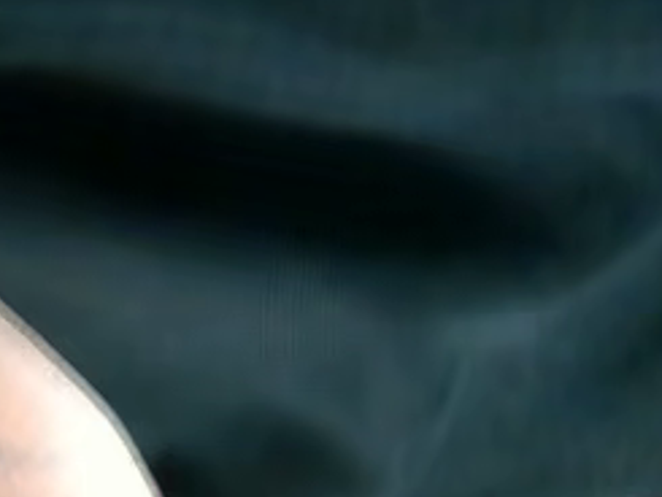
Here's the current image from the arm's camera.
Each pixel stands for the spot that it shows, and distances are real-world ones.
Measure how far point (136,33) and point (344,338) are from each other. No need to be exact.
approximately 6 cm
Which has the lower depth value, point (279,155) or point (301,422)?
point (279,155)
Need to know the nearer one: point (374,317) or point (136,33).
point (136,33)
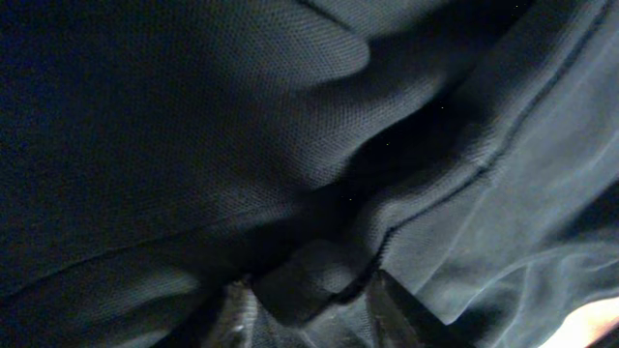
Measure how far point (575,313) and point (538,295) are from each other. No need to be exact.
approximately 8 cm
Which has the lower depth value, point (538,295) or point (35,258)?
point (35,258)
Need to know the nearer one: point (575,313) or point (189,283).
point (189,283)
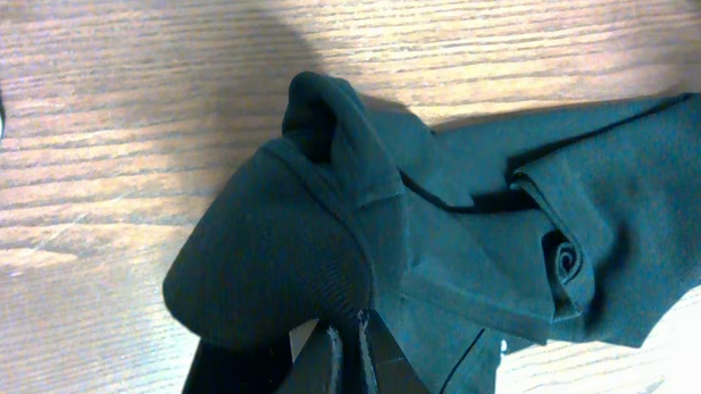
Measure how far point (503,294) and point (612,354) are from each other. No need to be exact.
approximately 12 cm
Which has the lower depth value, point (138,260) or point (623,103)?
point (138,260)
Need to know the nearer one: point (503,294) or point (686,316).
point (503,294)
